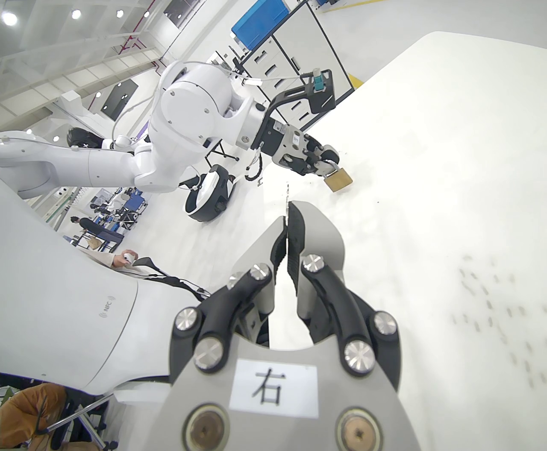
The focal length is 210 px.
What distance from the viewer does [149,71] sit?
484.3 centimetres

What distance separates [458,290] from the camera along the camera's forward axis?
0.202 meters

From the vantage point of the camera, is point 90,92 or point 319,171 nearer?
point 319,171

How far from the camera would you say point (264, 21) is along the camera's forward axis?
1785mm

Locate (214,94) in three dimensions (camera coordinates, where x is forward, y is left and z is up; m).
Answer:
(0.272, 0.091, 0.165)

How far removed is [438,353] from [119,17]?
6815 mm

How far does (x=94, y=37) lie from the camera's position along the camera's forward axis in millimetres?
3646

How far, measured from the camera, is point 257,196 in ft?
5.858

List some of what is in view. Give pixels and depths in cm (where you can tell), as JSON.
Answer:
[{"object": "thin key", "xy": [287, 193]}, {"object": "padlock", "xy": [339, 179], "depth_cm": 38.3}]

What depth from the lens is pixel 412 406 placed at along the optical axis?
17.7 cm

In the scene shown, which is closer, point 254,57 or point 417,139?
point 417,139

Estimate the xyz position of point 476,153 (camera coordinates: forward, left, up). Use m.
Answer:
(0.260, -0.258, 0.082)

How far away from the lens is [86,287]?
335mm

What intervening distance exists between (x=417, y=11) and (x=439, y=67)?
298.0cm

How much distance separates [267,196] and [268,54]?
75.15 inches

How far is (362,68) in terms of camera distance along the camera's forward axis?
222.8cm

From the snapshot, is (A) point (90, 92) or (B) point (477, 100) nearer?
(B) point (477, 100)

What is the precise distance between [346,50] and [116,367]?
3859mm
